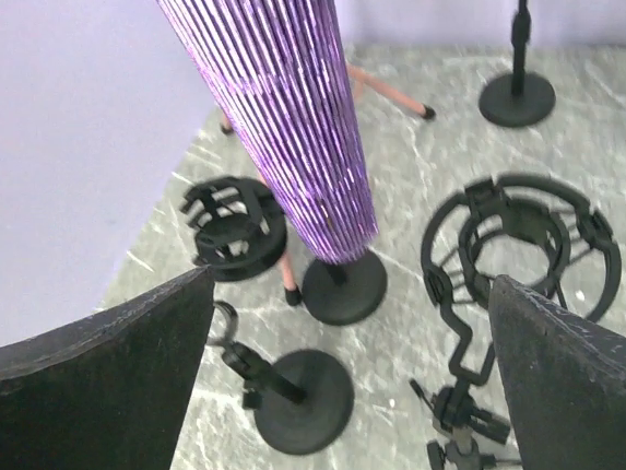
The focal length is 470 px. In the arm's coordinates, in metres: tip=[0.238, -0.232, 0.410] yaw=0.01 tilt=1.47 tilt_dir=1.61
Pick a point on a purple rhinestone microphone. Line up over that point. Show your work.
Purple rhinestone microphone: at (250, 10)
Going straight down, the gripper lands at: (450, 456)
Gap right in the picture ≈ -0.003 m
Gap up in the picture ≈ 0.026 m
Picture right, in the arm's axes = (cos(yaw), sin(yaw)) = (cos(0.01), sin(0.01)) = (1.000, 0.010)
Picture up, in the arm's axes = (-sin(yaw), cos(yaw)) = (-0.010, 1.000)
Move = gap right × picture right + gap up × picture up = -0.003 × (1.000, 0.010) + 0.026 × (-0.010, 1.000) = (-0.003, 0.026) m
Goal = tip + move = (0.238, -0.232) + (-0.003, 0.026) = (0.235, -0.206) m
Length of the move = √((-0.003)² + 0.026²) = 0.026 m
Lined up before the move (within 0.02 m)? 0.026 ≥ 0.02, so no
